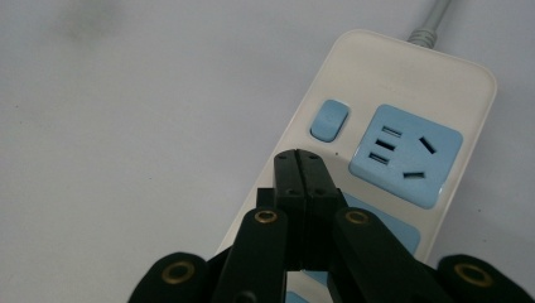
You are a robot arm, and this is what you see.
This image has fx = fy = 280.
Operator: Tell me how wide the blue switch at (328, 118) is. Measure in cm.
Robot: About 1.1 cm across.
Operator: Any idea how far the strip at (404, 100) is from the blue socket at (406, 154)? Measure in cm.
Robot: Best guess: 2.3 cm.
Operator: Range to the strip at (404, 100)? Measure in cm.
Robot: 11.3 cm.
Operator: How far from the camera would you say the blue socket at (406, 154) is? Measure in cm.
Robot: 10.6 cm from the camera.
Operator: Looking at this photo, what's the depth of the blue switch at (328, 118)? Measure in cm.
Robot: Depth: 11.7 cm.
